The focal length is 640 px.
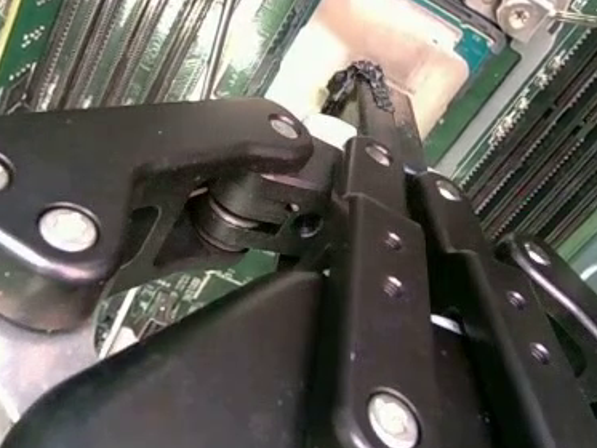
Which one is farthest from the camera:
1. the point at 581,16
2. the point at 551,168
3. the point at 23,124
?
the point at 551,168

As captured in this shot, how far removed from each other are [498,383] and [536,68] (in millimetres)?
106

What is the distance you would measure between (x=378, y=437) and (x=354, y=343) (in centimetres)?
1.2

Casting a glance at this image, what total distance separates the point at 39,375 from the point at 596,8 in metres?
0.151

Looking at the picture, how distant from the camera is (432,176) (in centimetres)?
13.3

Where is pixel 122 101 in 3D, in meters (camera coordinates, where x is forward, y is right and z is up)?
(0.173, -0.048, 0.034)

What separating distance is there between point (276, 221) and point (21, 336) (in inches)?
2.04

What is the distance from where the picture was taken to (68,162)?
79 millimetres

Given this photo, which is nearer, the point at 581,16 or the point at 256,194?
the point at 256,194

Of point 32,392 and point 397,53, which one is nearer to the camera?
point 32,392

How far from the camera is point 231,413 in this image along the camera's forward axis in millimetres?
65

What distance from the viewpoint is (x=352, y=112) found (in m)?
0.149

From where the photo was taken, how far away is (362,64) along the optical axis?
15.4cm

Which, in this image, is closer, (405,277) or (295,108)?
(405,277)

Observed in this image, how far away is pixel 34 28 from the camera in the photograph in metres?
0.145

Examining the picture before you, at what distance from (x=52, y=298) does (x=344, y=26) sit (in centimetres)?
10.9

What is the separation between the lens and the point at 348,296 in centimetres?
7.9

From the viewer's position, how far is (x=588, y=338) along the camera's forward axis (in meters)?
0.109

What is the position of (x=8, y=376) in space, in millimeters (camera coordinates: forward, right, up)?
(65, -28, -15)

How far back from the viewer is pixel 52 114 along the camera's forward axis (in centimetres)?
8.6

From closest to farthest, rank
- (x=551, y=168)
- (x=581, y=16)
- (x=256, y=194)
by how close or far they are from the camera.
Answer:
(x=256, y=194) < (x=581, y=16) < (x=551, y=168)

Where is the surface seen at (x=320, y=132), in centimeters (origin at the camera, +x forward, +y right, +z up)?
(14.5, 0.5, 2.1)

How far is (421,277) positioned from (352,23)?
0.084 meters
